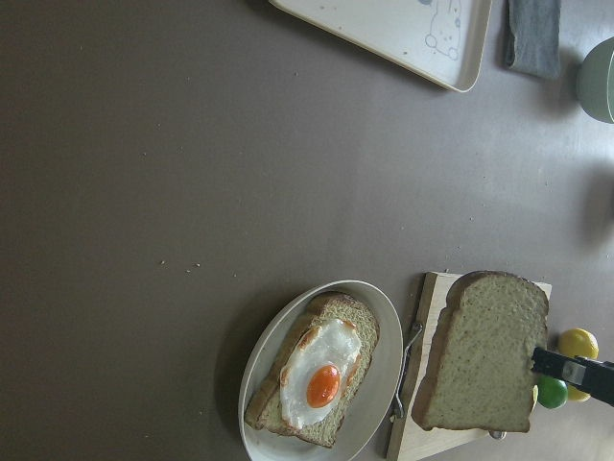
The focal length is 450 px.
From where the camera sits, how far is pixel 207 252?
35.0 cm

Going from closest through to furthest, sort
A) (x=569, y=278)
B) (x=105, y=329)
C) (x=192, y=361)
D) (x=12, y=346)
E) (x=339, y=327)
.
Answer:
1. (x=12, y=346)
2. (x=105, y=329)
3. (x=192, y=361)
4. (x=339, y=327)
5. (x=569, y=278)

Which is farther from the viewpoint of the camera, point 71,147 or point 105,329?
point 105,329

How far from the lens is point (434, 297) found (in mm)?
522

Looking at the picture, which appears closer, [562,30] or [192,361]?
[192,361]

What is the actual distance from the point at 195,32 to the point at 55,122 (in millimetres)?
114

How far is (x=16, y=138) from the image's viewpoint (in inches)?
10.26

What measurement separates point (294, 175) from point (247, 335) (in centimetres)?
14.4

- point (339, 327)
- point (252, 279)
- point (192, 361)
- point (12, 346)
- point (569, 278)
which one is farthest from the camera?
point (569, 278)

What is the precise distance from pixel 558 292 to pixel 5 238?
82.1 cm

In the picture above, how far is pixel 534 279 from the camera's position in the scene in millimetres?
720

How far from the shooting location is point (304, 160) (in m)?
0.394

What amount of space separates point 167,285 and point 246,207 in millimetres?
87

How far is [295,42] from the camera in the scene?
1.208ft

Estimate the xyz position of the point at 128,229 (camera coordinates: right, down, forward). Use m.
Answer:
(-0.124, -0.003, 0.309)

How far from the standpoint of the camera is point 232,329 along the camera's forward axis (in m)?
0.374

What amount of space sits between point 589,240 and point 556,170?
22.2 centimetres

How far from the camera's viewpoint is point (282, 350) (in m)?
0.398

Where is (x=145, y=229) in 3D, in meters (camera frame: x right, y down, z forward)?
(-0.115, -0.003, 0.316)

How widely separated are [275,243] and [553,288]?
599mm

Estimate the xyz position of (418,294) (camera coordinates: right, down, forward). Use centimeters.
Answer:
(13.3, 7.3, 53.2)

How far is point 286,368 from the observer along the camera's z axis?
1.259ft

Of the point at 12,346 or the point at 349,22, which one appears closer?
the point at 12,346
